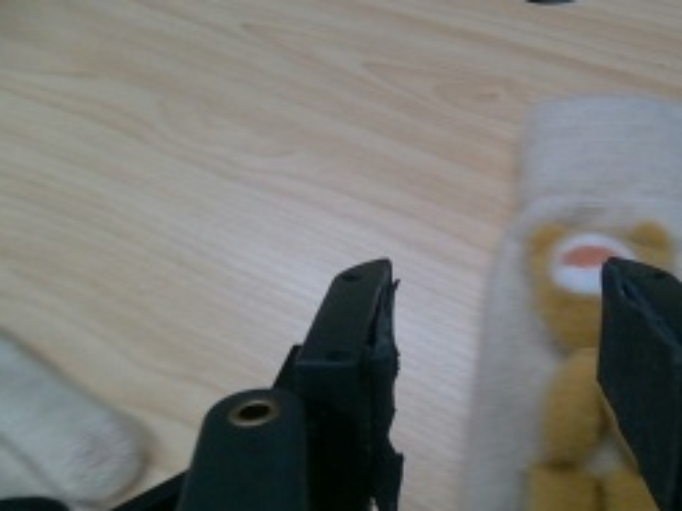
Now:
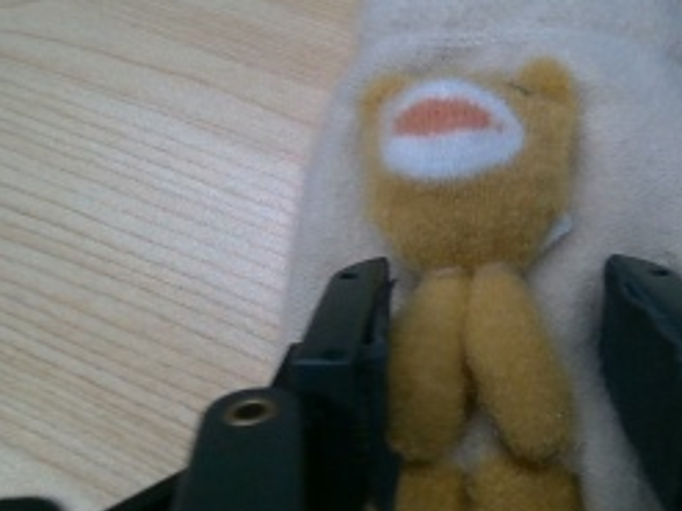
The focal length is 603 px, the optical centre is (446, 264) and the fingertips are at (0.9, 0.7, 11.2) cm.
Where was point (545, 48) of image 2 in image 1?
[649, 212]
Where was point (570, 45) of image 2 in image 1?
[665, 210]
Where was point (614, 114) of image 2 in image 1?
out of view
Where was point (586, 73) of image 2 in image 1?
[677, 230]
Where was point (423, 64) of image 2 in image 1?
[568, 218]
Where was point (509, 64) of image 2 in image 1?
[625, 222]
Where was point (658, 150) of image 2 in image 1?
out of view
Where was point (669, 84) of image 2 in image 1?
out of view
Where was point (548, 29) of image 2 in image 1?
[651, 199]
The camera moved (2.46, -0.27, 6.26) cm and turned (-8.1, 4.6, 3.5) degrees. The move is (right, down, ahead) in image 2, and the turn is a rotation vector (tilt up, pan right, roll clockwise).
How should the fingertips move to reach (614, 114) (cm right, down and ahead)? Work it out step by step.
Same point in image 1: out of view, so can't triangulate
Depth by eye ≈ 11.5 cm
Right of the camera = (x − centre x) × depth ÷ focal length = (614 − 446) × 11.5 ÷ 603 = 3.2 cm
Down from the camera = (y − centre y) × depth ÷ focal length = (114 − 264) × 11.5 ÷ 603 = -2.9 cm
Offset = (right, down, depth) − fingertips = (3.2, -2.9, 11.5) − (0.9, 0.7, 11.2) = (2.3, -3.6, 0.3) cm
Is that point where the fingertips would close? no
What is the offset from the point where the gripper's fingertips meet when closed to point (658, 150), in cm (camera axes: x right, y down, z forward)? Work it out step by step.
Same point in image 1: out of view, so can't triangulate
Depth by eye ≈ 11.0 cm
Right of the camera = (x − centre x) × depth ÷ focal length = (658 − 446) × 11.0 ÷ 603 = 3.9 cm
Down from the camera = (y − centre y) × depth ÷ focal length = (150 − 264) × 11.0 ÷ 603 = -2.1 cm
Offset = (right, down, depth) − fingertips = (3.9, -2.1, 11.0) − (0.9, 0.7, 11.2) = (3.0, -2.8, -0.2) cm
Is that point where the fingertips would close? no
